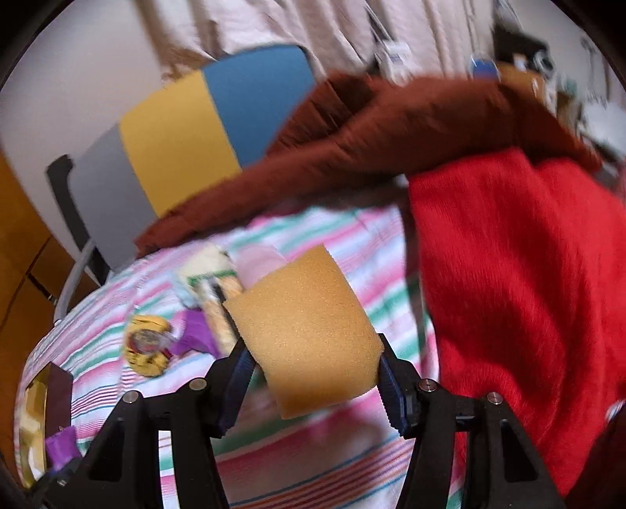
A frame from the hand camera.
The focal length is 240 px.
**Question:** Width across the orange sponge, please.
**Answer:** 4.9 centimeters

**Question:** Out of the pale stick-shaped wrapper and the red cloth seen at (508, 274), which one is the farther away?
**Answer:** the pale stick-shaped wrapper

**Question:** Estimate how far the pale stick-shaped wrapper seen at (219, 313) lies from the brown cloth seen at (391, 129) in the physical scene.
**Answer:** 23.3 centimeters

